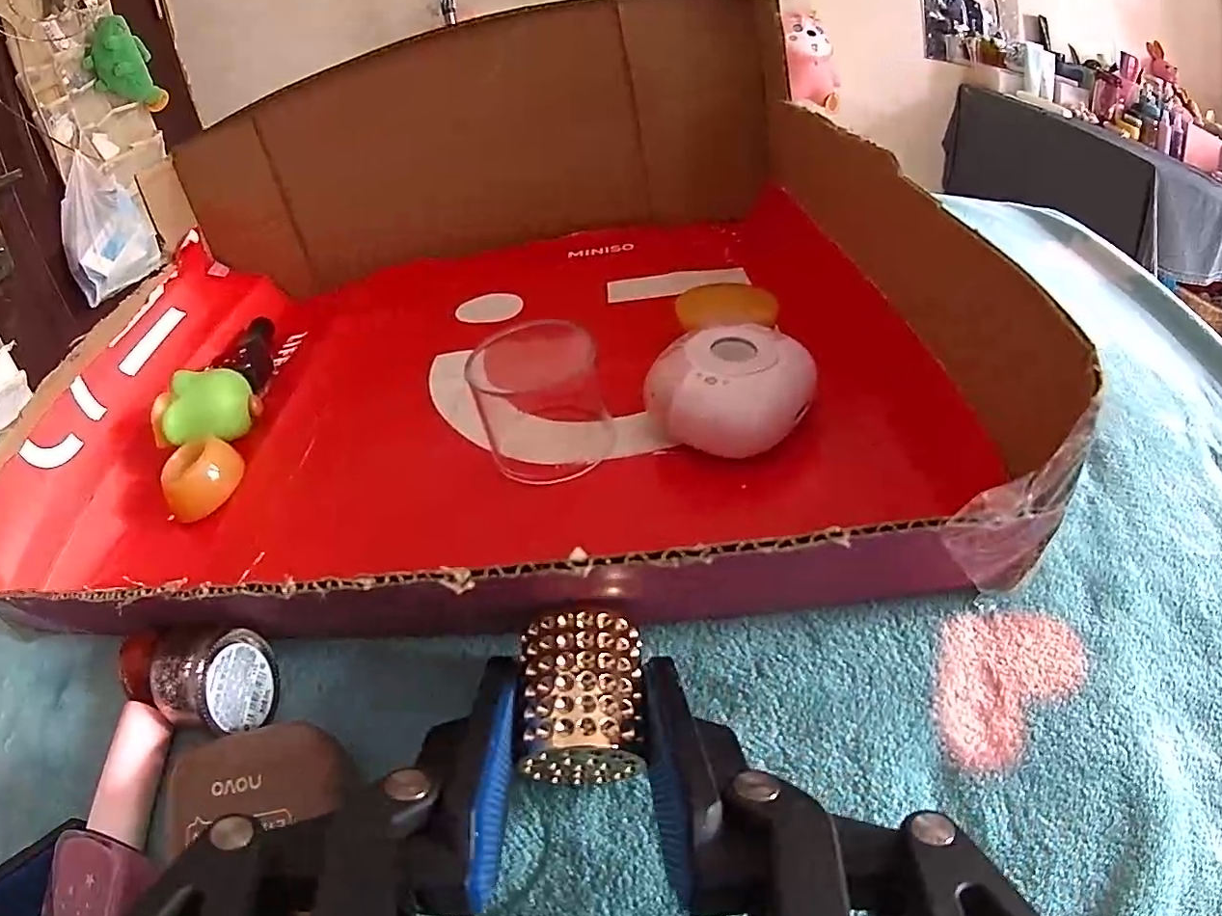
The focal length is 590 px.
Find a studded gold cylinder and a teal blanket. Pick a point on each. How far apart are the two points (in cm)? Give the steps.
Studded gold cylinder: pixel (583, 715), depth ≈ 10.2 cm
Teal blanket: pixel (1045, 720), depth ≈ 9.7 cm
Difference in the image plane ≈ 10.4 cm
Depth difference = 10.2 - 9.7 = 0.5 cm
Distance = √(difference in the image plane² + depth difference²) = √(10.4² + 0.5²) = 10.4 cm
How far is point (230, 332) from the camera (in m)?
0.283
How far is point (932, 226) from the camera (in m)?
0.120
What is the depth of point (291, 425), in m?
0.219
